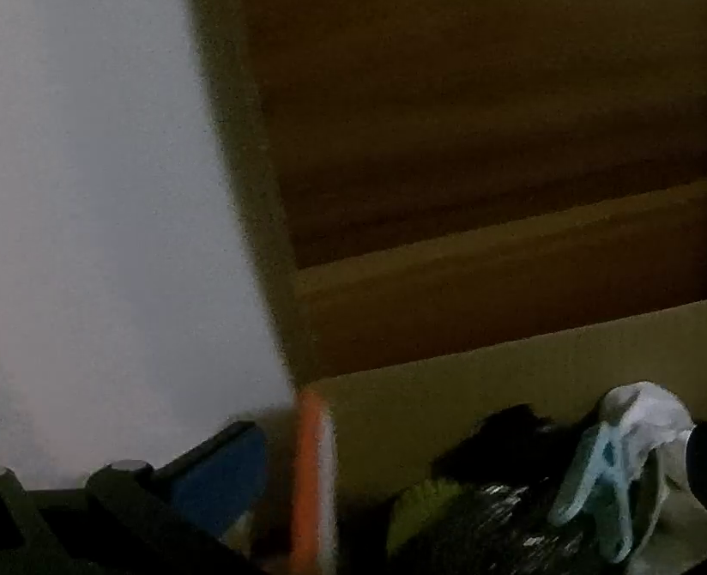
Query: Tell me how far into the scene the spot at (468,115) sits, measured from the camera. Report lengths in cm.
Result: 21.7 centimeters
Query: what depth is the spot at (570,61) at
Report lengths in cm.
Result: 20.6 centimeters
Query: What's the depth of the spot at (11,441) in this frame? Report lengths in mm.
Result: 291 millimeters
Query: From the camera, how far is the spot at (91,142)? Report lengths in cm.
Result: 23.5 centimeters
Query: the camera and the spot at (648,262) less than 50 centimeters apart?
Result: yes
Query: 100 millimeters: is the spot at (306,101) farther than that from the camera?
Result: yes
